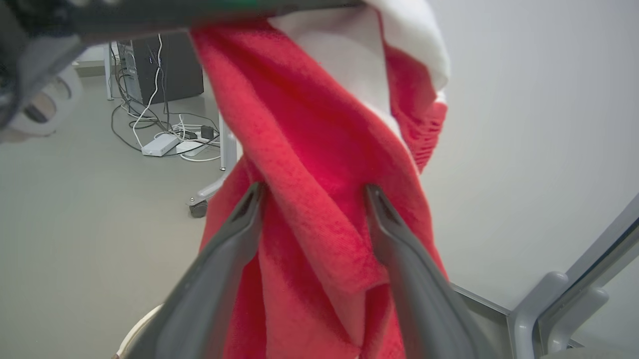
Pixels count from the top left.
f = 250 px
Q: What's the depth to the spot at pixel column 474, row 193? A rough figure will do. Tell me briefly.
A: Looking through the camera, the spot at pixel column 474, row 193 is about 542 mm away.
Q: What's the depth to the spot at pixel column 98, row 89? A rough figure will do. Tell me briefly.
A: Looking through the camera, the spot at pixel column 98, row 89 is about 1744 mm away.
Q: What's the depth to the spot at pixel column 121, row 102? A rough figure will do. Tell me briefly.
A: Looking through the camera, the spot at pixel column 121, row 102 is about 1584 mm away.
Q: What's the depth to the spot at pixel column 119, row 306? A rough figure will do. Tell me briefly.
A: Looking through the camera, the spot at pixel column 119, row 306 is about 545 mm away.
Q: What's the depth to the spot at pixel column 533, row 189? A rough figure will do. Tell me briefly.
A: Looking through the camera, the spot at pixel column 533, row 189 is about 481 mm away.
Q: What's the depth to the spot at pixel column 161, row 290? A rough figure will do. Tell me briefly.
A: Looking through the camera, the spot at pixel column 161, row 290 is about 592 mm away.
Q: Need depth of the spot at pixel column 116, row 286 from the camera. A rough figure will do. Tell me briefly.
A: The spot at pixel column 116, row 286 appears at a camera distance of 586 mm.
